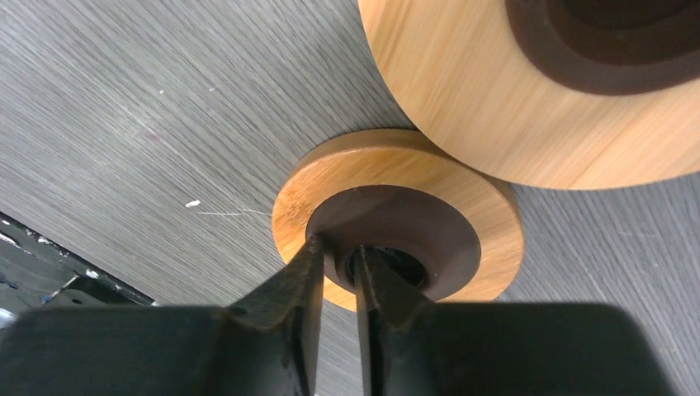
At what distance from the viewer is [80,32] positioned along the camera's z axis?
11.6 cm

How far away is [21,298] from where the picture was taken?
237 millimetres

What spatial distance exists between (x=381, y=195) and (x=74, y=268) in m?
0.201

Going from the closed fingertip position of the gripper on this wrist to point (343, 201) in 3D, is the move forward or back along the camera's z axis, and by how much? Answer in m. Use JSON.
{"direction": "back", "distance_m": 0.022}

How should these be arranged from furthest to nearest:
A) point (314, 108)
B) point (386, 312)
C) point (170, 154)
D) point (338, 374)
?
1. point (338, 374)
2. point (170, 154)
3. point (314, 108)
4. point (386, 312)

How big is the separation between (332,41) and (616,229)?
134 mm

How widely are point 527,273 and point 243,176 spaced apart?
0.137 meters

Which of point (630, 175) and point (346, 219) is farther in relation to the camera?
point (346, 219)

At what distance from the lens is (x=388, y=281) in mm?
96

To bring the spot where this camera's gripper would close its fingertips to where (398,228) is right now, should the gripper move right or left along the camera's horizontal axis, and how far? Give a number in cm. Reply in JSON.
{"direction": "right", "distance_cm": 2.1}

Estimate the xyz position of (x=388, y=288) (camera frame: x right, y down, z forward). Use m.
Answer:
(0.011, 0.022, 0.090)

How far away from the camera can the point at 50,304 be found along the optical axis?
0.226 m

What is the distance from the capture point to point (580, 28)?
8.3 centimetres

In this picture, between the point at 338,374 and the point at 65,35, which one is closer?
the point at 65,35

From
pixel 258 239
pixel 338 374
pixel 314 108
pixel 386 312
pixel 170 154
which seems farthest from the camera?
pixel 338 374

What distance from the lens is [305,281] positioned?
0.095m

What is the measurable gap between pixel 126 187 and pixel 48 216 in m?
0.059

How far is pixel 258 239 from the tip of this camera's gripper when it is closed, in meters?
0.046

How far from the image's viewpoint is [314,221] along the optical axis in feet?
0.445

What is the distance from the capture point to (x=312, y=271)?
0.348 ft

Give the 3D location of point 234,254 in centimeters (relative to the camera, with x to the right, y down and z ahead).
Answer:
(-5.8, 2.7, 18.4)

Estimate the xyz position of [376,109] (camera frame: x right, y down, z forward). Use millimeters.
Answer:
(11, -32, 121)

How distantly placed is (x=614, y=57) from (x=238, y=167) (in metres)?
0.125

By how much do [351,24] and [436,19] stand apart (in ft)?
0.113

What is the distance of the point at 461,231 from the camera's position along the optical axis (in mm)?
126

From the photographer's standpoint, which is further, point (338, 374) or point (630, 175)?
point (338, 374)

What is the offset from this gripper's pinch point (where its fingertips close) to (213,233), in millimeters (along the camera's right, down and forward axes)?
(-62, -3, 25)
